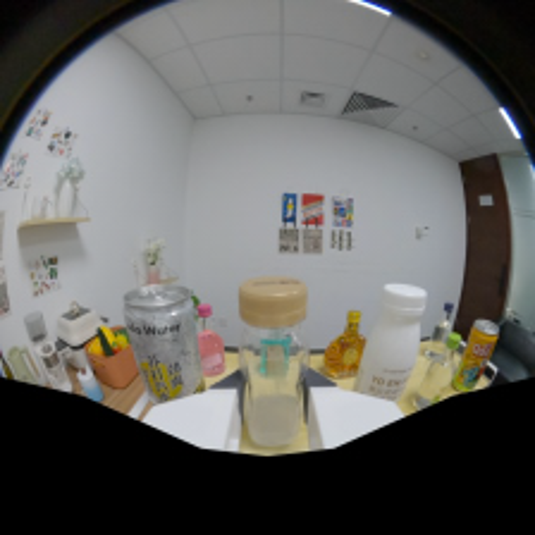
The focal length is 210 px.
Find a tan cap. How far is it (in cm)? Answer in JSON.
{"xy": [263, 302], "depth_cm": 8.7}
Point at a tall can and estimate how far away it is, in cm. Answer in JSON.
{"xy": [161, 321], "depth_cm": 11.5}
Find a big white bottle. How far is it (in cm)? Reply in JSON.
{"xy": [390, 352], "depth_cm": 12.9}
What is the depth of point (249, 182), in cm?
185.4
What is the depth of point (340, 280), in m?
1.958
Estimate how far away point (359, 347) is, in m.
0.241
